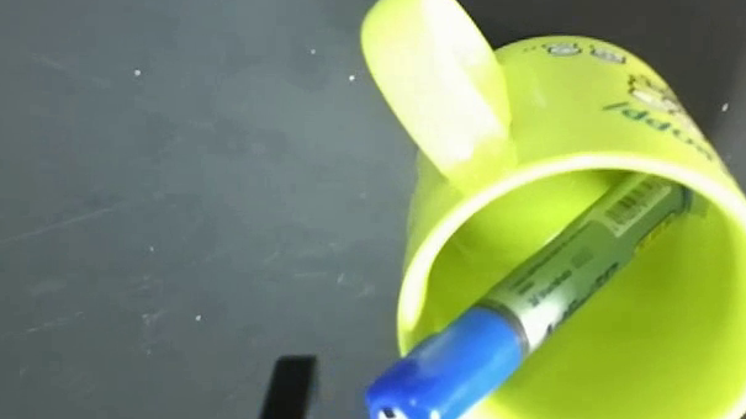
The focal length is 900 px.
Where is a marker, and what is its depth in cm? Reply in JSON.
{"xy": [463, 360], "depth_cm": 19.3}
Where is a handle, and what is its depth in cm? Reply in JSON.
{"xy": [424, 46], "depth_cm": 19.4}
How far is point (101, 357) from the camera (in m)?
0.333
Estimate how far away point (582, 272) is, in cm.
22.1
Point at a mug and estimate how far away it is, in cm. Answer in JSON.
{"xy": [539, 117], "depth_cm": 20.4}
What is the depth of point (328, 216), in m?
0.298
